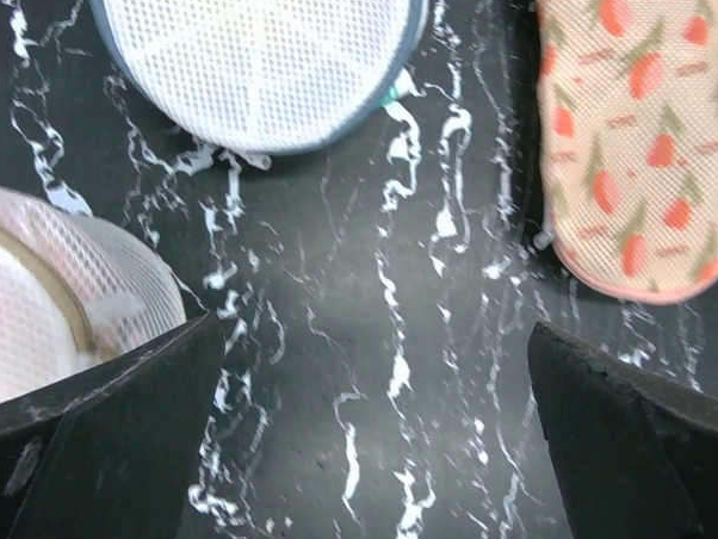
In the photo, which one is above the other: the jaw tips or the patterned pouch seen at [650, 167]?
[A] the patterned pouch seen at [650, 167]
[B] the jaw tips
A
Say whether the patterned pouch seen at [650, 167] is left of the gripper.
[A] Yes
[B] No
B
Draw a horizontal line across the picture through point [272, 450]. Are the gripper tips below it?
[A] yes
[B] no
B
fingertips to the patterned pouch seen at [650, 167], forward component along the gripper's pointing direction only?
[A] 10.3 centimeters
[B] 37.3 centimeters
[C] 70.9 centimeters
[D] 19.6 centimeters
D
